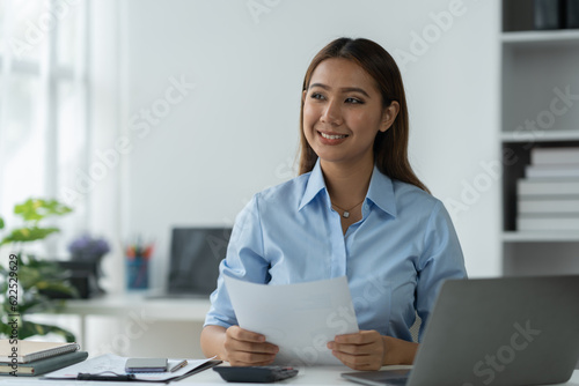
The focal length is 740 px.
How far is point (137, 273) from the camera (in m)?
3.484
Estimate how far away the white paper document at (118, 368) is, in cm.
147.5
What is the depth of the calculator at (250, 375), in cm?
134.8
